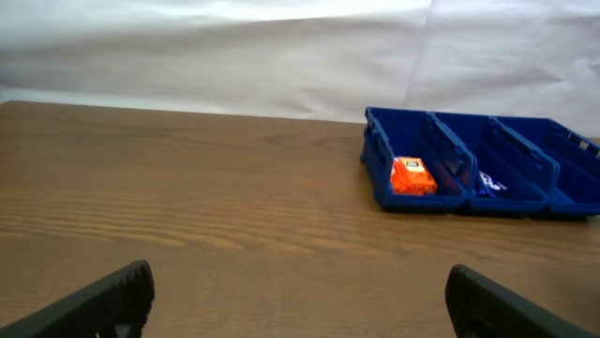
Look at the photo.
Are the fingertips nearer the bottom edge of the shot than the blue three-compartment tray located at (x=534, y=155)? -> Yes.
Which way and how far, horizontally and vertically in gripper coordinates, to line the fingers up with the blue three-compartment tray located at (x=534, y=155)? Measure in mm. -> Right by 278 mm; down by 75 mm.
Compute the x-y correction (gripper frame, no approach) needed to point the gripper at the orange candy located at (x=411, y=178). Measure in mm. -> Right by 129 mm; down by 105 mm.
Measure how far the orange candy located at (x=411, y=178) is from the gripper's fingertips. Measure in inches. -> 12.6 in.
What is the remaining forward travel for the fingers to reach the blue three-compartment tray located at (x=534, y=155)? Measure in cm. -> 28.7 cm.
